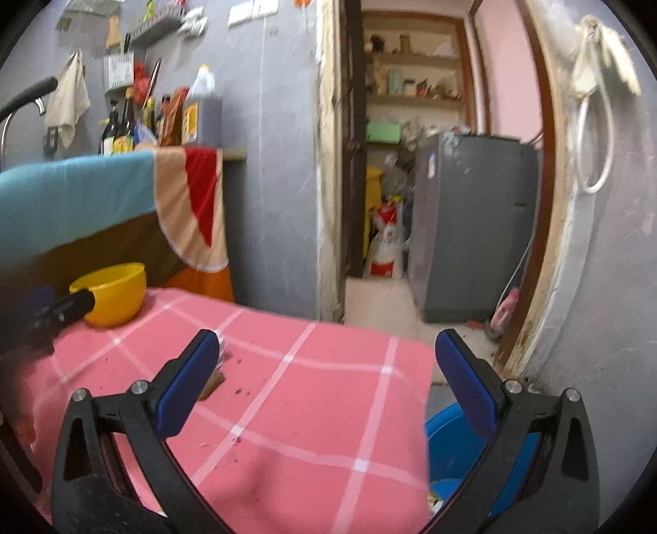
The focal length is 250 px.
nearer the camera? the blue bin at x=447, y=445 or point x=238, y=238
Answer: the blue bin at x=447, y=445
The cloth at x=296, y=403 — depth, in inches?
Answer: 7.6 in
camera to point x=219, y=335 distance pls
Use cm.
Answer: 28.3 cm
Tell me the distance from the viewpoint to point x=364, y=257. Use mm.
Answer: 1623 mm
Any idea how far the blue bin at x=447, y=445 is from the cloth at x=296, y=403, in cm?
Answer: 26.9 cm
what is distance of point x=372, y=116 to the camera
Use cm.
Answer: 161.2 cm
